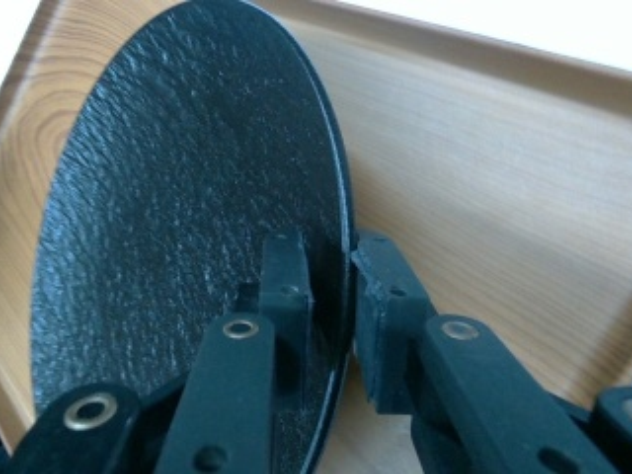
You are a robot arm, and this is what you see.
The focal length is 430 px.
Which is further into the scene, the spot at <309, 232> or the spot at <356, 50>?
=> spot at <356, 50>
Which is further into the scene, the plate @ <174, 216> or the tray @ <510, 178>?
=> plate
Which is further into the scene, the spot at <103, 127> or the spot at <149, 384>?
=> spot at <103, 127>
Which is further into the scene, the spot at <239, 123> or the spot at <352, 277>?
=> spot at <239, 123>
